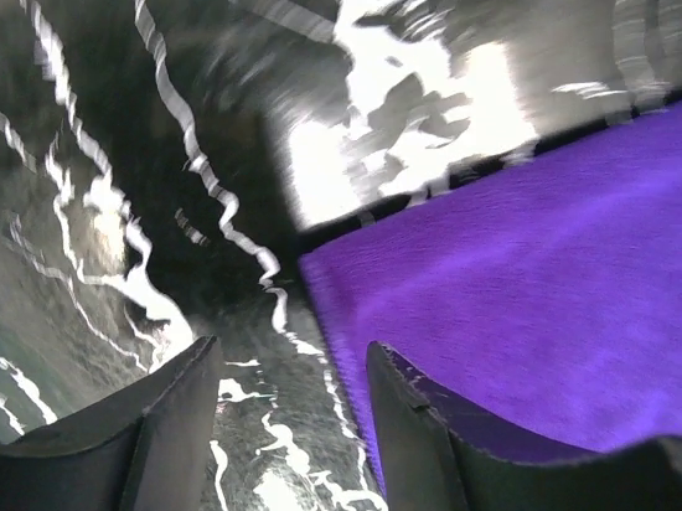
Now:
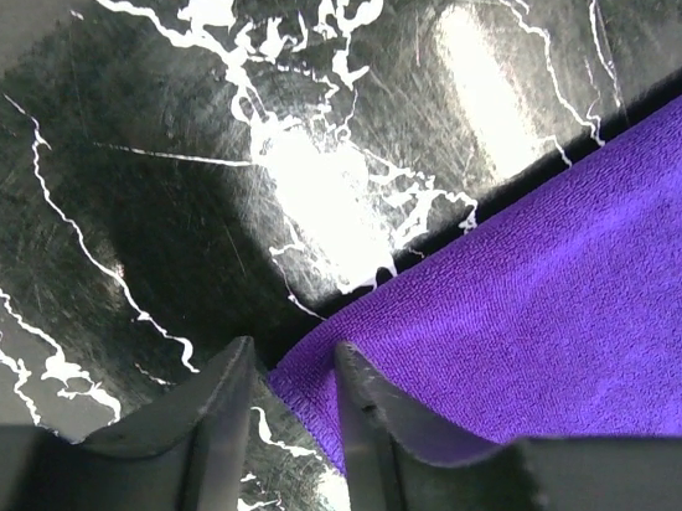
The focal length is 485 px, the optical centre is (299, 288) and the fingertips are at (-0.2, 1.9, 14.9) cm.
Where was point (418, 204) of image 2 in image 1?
[469, 127]
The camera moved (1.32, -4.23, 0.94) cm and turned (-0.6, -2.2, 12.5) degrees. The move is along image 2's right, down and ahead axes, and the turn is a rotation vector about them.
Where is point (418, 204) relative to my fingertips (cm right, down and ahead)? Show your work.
Match in image 1: (469, 127)
Lens distortion: small
Corrected for the turn = (469, 127) rotated by (0.6, 2.2, -12.5) degrees = (450, 84)
Parallax in y = 84 - 204 = -120 px
Pixels from centre = 84 - 288 = -204 px
Depth = (focal length * move down - pixels from centre * move ahead) / parallax = (485 * (-4.23) - (-204) * 0.94) / (-120) = (-2051.55 - (-191.76)) / (-120) = -1859.79 / (-120) = 15.5 cm
Right of the camera = (x - centre x) * depth / focal length = (418 - 299) * 15.5 / 485 = 3.8 cm
Down from the camera = (y - centre y) * depth / focal length = (204 - 288) * 15.5 / 485 = -2.7 cm
From the fingertips = (right, down, depth) - fingertips = (3.8, -2.7, 15.5) - (-0.2, 1.9, 14.9) = (4.0, -4.6, 0.6) cm
Between the fingers? no
